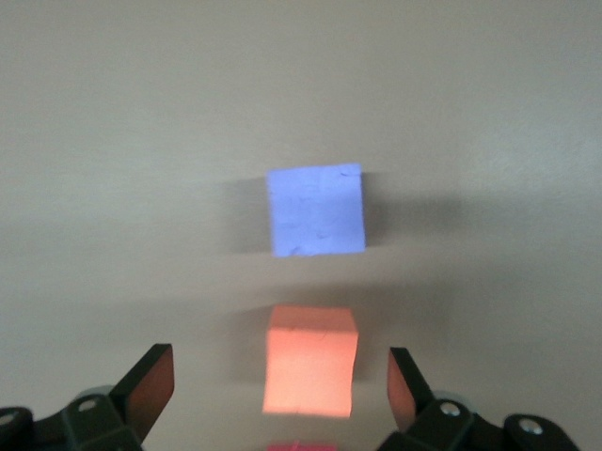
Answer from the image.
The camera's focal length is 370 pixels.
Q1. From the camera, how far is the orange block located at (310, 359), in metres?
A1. 0.253 metres

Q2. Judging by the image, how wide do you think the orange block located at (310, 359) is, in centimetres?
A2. 6.1 centimetres

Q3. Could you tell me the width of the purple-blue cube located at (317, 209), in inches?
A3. 2.4 inches

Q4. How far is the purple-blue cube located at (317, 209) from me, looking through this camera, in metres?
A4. 0.241 metres

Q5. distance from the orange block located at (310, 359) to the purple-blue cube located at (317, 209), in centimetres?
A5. 10.4 centimetres

